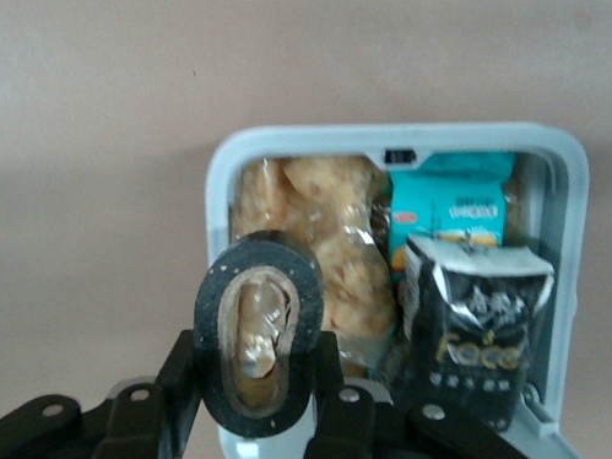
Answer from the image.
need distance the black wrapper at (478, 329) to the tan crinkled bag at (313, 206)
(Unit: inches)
3.1
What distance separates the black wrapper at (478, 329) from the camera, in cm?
18.1
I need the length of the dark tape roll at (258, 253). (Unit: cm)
6.2
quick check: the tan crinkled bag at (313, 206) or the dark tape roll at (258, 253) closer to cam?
dark tape roll
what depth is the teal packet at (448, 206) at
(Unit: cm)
19.5
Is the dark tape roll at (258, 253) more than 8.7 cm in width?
No
